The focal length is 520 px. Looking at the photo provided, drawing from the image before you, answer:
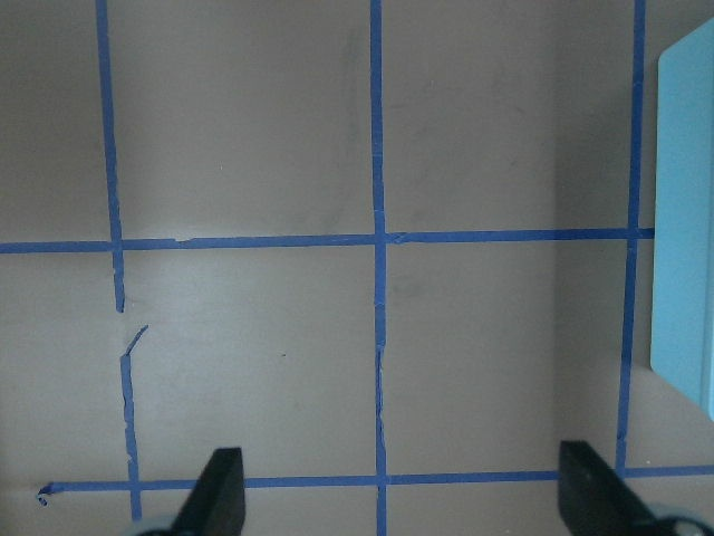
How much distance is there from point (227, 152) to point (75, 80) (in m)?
0.149

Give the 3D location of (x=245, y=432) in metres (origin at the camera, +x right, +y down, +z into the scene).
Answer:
(-0.116, 0.166, 0.508)

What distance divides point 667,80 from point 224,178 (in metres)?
0.402

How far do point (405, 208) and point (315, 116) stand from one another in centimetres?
11.7

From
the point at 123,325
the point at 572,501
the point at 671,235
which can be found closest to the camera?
the point at 572,501

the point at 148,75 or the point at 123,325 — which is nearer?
the point at 148,75

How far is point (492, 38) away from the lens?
18.13 inches

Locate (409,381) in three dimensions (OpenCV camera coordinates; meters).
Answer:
(0.045, 0.114, 0.503)

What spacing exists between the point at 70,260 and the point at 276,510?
0.316 m

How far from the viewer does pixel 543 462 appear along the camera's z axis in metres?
0.515

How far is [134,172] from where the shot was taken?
473 mm

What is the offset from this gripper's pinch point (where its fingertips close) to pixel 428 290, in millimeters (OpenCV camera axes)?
(51, -35, 331)

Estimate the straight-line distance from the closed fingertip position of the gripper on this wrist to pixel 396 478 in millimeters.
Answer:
389

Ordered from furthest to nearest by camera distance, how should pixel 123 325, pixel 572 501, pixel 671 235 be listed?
1. pixel 123 325
2. pixel 671 235
3. pixel 572 501

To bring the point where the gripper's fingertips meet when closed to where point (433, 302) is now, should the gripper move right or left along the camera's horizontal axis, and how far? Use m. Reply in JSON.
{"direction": "right", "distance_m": 0.056}

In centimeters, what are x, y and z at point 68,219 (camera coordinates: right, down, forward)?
(-27.4, -4.2, 47.8)

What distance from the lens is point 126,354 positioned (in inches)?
19.54

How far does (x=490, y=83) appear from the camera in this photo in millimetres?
466

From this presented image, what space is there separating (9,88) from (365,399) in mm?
435

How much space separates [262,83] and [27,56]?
212 millimetres

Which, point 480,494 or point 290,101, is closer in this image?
point 290,101

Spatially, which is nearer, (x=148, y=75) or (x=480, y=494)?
(x=148, y=75)

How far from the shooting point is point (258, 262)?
1.593 ft

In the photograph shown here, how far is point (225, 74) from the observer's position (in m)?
0.462

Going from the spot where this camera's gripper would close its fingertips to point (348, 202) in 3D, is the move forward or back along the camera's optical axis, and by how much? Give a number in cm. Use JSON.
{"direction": "forward", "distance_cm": 31.9}

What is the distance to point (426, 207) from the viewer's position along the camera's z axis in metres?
0.480

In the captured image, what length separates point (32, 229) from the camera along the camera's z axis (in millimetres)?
479
